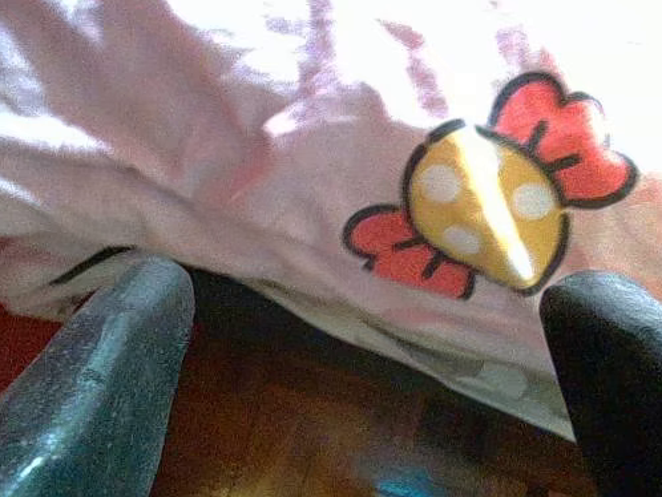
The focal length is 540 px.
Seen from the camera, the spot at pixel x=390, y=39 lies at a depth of 20 centimetres.
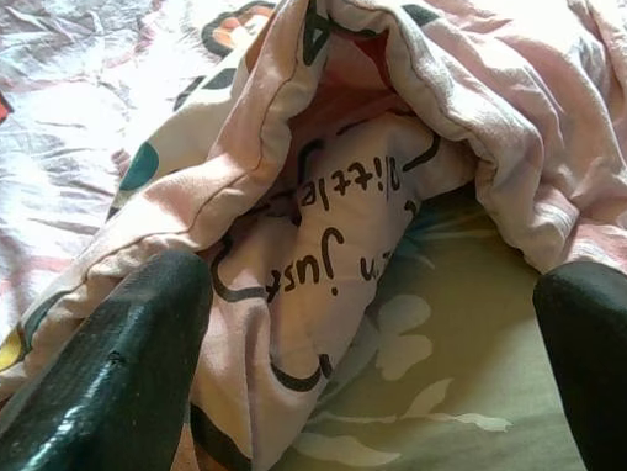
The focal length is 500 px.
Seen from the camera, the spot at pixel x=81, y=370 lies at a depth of 6 centimetres.
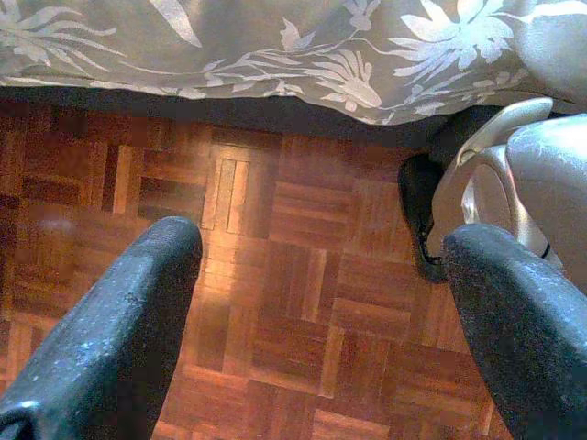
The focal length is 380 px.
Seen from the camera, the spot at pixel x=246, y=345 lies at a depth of 68 centimetres.
